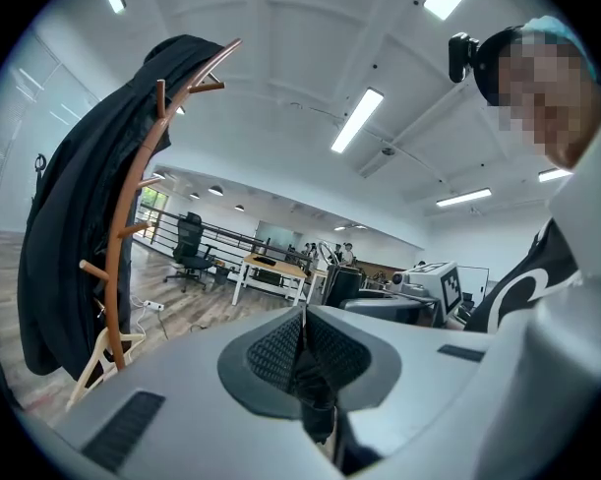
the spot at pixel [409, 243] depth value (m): 3.85
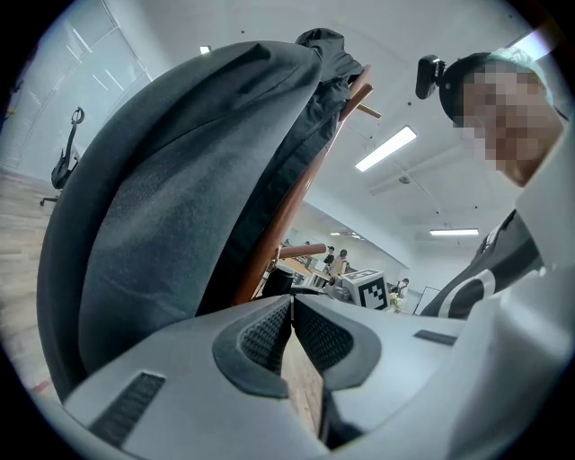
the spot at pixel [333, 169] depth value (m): 3.29
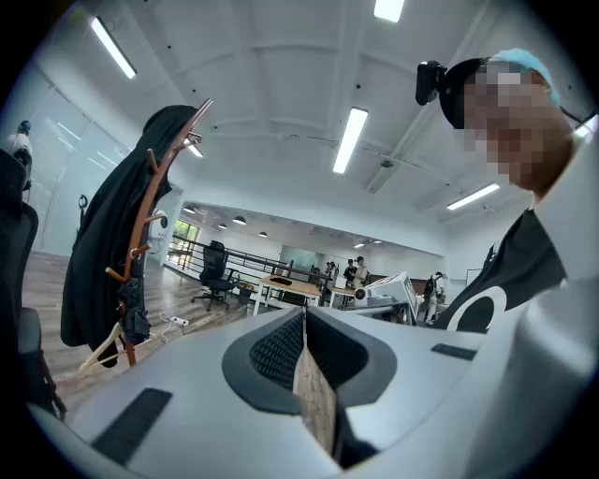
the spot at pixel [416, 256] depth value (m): 3.88
